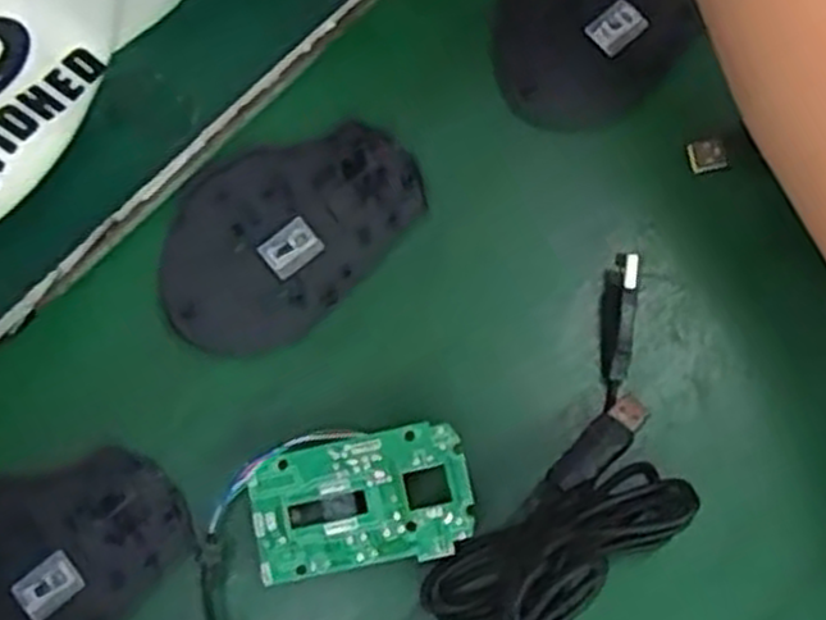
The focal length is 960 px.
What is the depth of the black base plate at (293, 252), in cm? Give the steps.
Edges: (172, 330), (384, 130)
Physical size ≈ 11.3 cm
Apparent size = sqrt((384 - 172)^2 + (330 - 130)^2) = 291 px
Depth = focal length * physical size / apparent size = 960 * 11.3 / 291 = 37.3 cm
